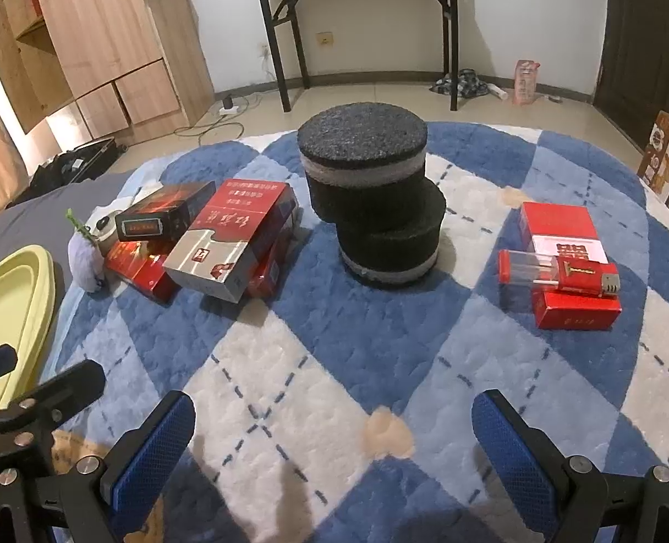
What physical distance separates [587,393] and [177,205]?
296mm

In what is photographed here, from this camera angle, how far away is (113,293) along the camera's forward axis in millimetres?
248

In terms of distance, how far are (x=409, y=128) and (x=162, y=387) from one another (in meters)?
0.213

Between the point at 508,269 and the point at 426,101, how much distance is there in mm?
1634

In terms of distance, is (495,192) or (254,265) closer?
(254,265)

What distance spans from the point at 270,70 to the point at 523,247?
79.18 inches

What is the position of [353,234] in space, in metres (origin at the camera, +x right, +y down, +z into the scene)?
(0.010, -0.020, 0.184)

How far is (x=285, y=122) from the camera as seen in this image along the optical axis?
149.7 cm

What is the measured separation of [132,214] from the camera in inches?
8.90

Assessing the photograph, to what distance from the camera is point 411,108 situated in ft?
4.833

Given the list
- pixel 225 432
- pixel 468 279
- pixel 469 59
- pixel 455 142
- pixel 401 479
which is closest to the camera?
pixel 401 479

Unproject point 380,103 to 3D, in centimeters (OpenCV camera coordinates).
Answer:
(2.6, -9.7, 17.6)

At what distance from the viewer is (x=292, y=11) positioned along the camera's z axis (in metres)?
1.380

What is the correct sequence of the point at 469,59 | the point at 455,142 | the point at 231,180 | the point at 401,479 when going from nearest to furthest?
1. the point at 401,479
2. the point at 231,180
3. the point at 455,142
4. the point at 469,59

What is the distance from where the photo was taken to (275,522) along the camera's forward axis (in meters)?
0.134

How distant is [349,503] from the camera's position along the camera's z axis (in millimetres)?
137

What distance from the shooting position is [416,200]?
17.2cm

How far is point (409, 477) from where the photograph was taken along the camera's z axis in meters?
0.140

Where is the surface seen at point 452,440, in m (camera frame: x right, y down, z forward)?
(0.060, 0.084, 0.148)

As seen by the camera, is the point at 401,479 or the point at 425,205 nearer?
the point at 401,479

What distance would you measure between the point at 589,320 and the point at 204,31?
86.25 inches

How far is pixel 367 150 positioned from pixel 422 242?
2.40 inches

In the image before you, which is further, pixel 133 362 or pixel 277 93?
pixel 277 93
